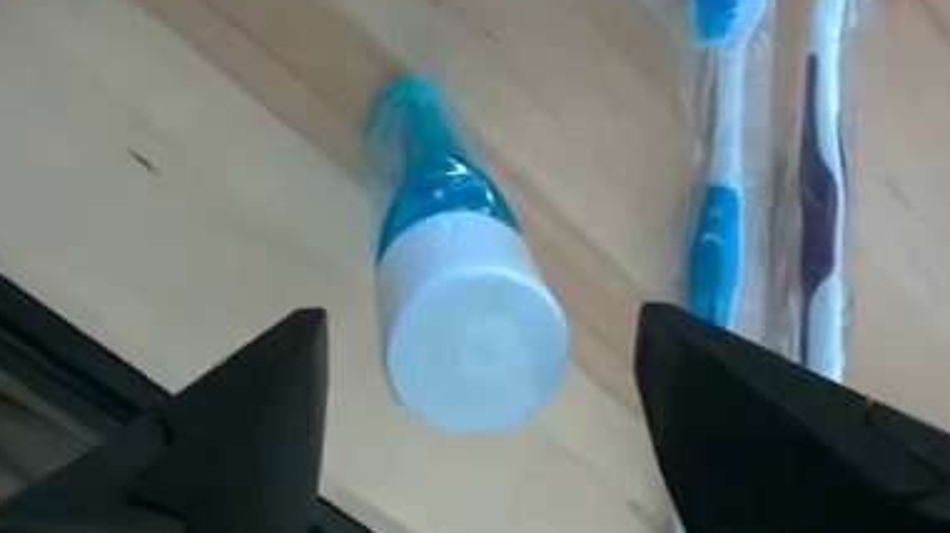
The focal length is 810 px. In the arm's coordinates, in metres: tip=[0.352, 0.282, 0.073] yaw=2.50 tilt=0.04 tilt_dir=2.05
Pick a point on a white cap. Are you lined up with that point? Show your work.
White cap: at (452, 277)
Spot straight below the gripper: (501, 346)
Error right in the picture ≈ -0.007 m
Error up in the picture ≈ 0.013 m
Picture right, in the arm's axes = (cos(yaw), sin(yaw)) = (cos(2.50), sin(2.50)) = (-0.801, 0.598)
Picture up, in the arm's axes = (-sin(yaw), cos(yaw)) = (-0.598, -0.801)
Move = error right × picture right + error up × picture up = -0.007 × (-0.801, 0.598) + 0.013 × (-0.598, -0.801) = (-0.002, -0.015) m
Goal = tip + move = (0.352, 0.282) + (-0.002, -0.015) = (0.350, 0.267) m
Length of the move = √((-0.002)² + (-0.015)²) = 0.015 m
Lined up (within 0.02 m)? 0.015 < 0.02, so yes
